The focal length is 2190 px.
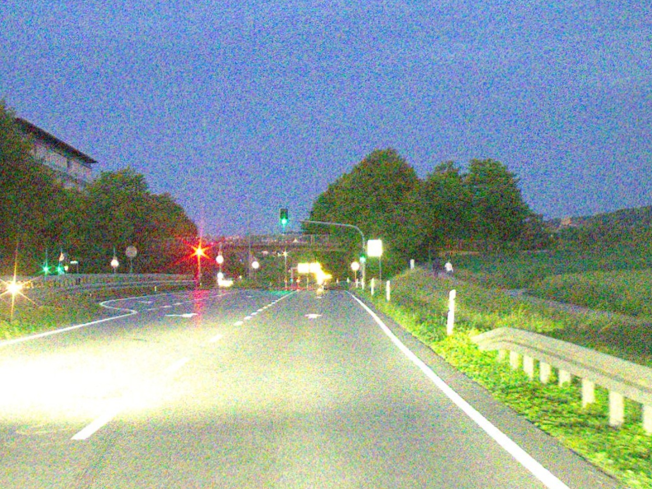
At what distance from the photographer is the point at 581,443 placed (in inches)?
728

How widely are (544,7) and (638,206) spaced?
4.85 feet

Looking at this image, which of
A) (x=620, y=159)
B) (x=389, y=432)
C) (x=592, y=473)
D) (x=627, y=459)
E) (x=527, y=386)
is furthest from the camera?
(x=527, y=386)

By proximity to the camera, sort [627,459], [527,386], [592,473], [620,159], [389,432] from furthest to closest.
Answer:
[527,386] → [389,432] → [627,459] → [592,473] → [620,159]

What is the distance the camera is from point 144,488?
1455cm

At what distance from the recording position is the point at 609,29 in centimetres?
1473

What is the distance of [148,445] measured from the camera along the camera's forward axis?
18.0 metres

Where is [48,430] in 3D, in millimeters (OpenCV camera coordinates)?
(-2461, 1638, 19425)

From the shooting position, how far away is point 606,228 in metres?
14.9

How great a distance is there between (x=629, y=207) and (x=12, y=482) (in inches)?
180

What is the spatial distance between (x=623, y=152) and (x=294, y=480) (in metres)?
3.20

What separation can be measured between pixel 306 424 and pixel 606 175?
21.1 ft

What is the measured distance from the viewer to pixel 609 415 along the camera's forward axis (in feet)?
71.5

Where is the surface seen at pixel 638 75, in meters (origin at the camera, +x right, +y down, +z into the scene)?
(2.10, -1.13, 14.80)

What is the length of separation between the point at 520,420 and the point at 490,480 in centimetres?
590

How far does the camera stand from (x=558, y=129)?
48.7 ft

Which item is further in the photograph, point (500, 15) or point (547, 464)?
point (547, 464)

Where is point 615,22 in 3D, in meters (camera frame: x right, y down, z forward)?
(1.93, -1.47, 14.66)

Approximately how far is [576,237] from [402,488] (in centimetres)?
206

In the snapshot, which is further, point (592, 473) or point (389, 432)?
point (389, 432)

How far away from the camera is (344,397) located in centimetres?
2490

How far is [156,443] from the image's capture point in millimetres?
18045

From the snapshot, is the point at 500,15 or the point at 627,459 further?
the point at 627,459
